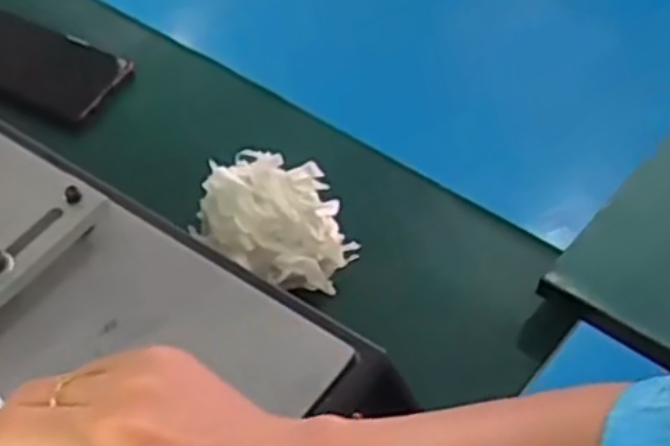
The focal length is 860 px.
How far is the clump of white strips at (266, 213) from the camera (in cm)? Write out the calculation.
Edge pixels: (198, 211), (360, 248)
Physical span ≈ 10.0 cm
Span in pixels = √((360 − 198)² + (248 − 211)²) = 166 px
Distance = focal length × physical span ÷ span in pixels = 860 × 10.0 ÷ 166 = 51.8 cm
